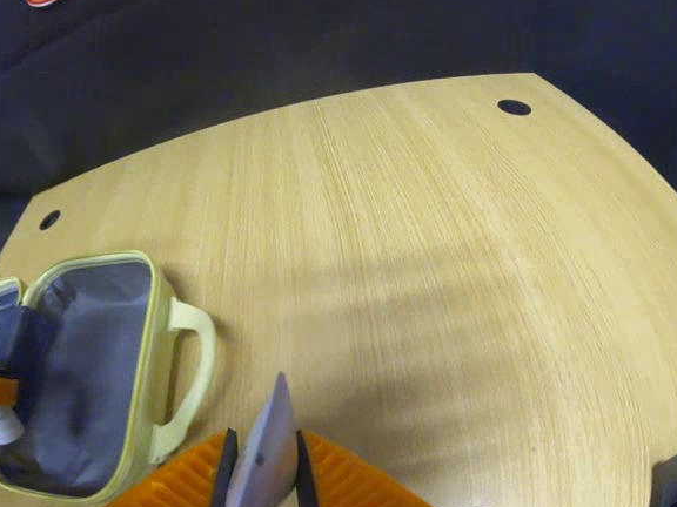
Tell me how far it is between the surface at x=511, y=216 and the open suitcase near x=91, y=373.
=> 515 millimetres
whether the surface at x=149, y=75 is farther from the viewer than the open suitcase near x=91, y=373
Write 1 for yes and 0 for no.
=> 1
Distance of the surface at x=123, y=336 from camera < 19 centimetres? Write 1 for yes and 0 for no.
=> 0
